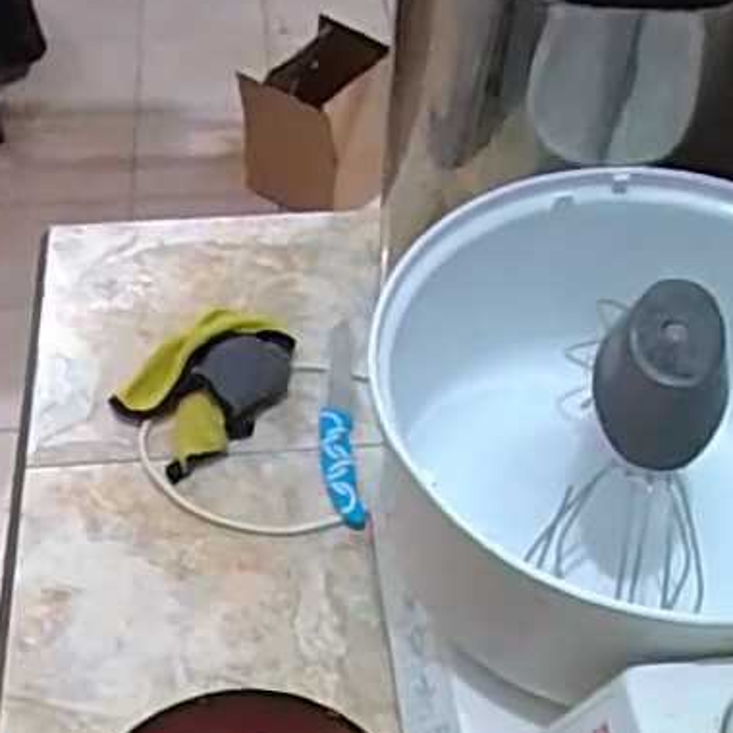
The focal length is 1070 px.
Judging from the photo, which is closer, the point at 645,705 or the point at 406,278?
the point at 645,705

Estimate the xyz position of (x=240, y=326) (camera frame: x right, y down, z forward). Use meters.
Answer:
(-0.092, -0.027, 0.778)

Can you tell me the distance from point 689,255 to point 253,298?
0.36m

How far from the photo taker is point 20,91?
8.479ft

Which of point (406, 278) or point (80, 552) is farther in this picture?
point (80, 552)

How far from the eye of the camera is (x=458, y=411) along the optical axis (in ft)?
2.15

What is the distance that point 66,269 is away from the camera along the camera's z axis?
0.86 metres

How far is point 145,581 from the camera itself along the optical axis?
65.3 cm

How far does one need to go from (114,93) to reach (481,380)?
195.6 centimetres

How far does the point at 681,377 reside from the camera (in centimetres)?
45.5

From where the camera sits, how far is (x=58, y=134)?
2384mm

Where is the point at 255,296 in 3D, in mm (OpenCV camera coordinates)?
(-86, -53, 836)

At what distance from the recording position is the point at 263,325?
784mm

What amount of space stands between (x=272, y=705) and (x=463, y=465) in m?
0.20

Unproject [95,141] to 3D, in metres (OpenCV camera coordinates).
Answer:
(-0.582, -0.474, 2.339)

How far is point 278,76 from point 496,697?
1.95 meters

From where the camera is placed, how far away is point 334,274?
2.793 ft

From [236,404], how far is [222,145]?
1749mm

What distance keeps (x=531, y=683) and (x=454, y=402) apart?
199mm

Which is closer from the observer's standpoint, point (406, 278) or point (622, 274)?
point (406, 278)

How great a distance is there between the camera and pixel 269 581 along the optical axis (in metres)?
0.66

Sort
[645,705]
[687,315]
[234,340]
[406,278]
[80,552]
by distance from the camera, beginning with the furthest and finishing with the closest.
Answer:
[234,340] → [80,552] → [406,278] → [687,315] → [645,705]

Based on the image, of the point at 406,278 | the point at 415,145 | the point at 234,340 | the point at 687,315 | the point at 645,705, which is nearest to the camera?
the point at 645,705
